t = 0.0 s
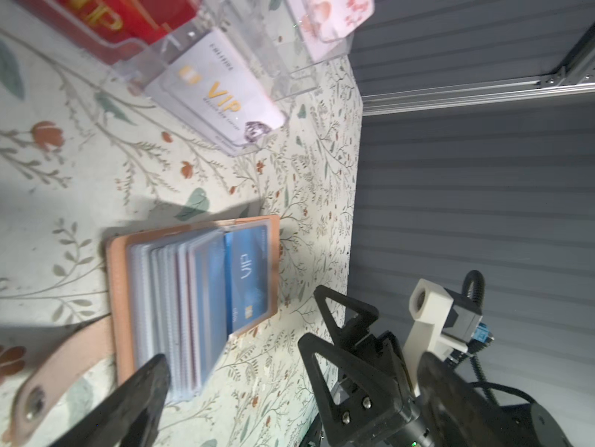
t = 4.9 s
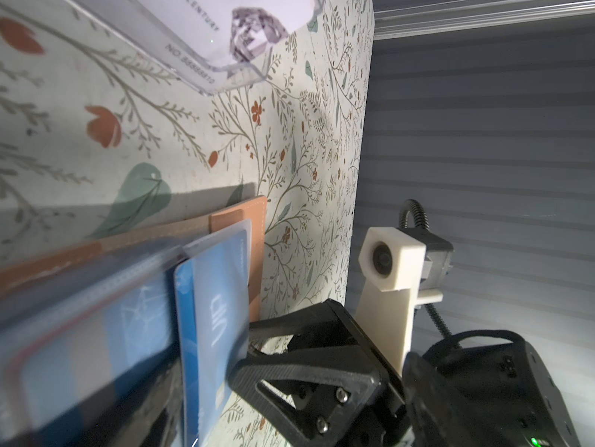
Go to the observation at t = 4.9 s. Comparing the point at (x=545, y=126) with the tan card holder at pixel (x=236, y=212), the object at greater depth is the point at (x=545, y=126).
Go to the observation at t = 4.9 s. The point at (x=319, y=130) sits 11.3 inches from the camera.
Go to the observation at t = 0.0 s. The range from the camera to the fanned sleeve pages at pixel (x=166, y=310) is 5.8 inches.
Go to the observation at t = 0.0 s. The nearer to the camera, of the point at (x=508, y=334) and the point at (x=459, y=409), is the point at (x=459, y=409).
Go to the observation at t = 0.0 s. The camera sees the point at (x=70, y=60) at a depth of 4.6 inches.
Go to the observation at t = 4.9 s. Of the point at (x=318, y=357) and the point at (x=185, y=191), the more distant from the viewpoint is the point at (x=318, y=357).
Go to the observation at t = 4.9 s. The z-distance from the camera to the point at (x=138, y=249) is 3.7 inches.
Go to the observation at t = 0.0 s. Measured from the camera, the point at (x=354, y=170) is 26.5 inches away.
